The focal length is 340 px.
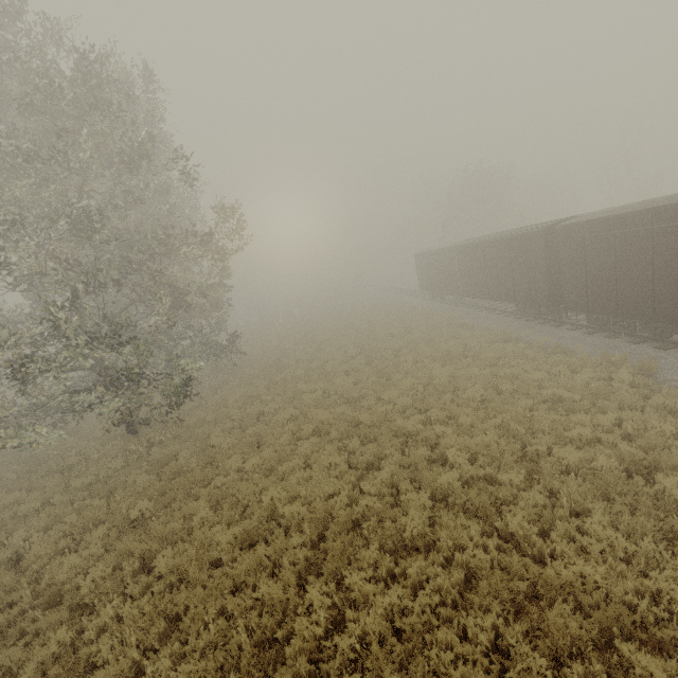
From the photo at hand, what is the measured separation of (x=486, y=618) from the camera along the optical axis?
16.6ft

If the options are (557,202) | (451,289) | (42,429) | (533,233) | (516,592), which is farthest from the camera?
(557,202)

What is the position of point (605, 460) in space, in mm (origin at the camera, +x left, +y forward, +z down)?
(-5950, 7570, 2709)

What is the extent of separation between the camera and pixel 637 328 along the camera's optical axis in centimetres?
1395

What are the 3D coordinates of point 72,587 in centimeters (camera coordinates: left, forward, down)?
(592, 754, 552)

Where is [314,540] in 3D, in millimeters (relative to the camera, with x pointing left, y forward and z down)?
(549, 7477, 4451)

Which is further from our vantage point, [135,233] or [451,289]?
[451,289]

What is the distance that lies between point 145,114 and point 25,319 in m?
10.1

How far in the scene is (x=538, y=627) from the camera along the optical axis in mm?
5074

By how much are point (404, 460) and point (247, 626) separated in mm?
4929

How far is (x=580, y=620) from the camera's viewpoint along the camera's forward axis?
4707mm

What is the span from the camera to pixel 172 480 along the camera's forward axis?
11.2 m

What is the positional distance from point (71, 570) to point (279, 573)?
550 centimetres

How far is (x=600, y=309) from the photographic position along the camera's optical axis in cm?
1320

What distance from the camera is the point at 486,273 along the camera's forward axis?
68.2 ft

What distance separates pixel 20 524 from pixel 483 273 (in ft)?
77.3

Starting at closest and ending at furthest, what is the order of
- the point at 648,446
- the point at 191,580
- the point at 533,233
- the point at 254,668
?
the point at 254,668 → the point at 191,580 → the point at 648,446 → the point at 533,233

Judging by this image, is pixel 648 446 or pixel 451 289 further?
pixel 451 289

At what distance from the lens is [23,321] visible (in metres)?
14.4

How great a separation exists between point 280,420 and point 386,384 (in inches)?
191

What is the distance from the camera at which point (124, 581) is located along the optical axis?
24.7 feet

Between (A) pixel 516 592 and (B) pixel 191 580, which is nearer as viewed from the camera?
(A) pixel 516 592
